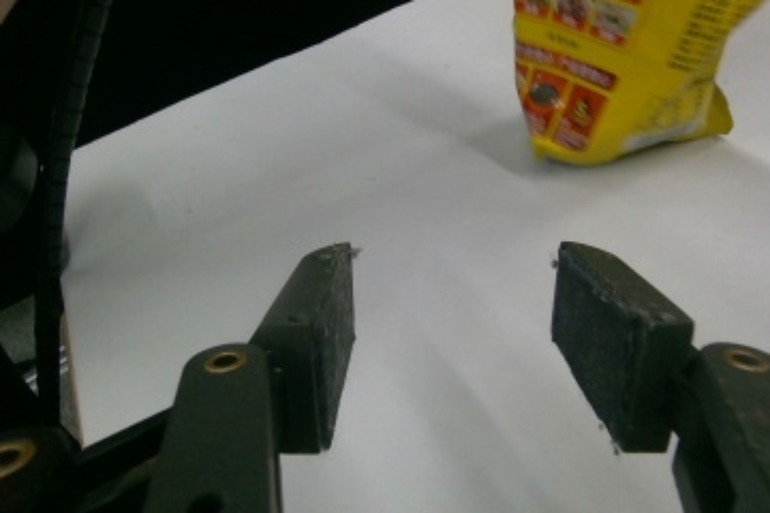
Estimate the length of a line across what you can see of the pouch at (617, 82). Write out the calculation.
Actual size ~ 7.8 cm
Edges: (516, 82), (715, 82)
Apparent size = 715 - 516 = 199 px
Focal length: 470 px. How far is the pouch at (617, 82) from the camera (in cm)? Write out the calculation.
Distance from the camera = focal length * actual size / apparent size = 470 * 7.8 / 199 = 18.4 cm
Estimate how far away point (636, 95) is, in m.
0.179
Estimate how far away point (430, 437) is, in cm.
15.1
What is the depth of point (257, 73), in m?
0.354
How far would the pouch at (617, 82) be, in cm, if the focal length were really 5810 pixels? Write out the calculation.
Distance from the camera = focal length * actual size / apparent size = 5810 * 7.8 / 199 = 227.7 cm
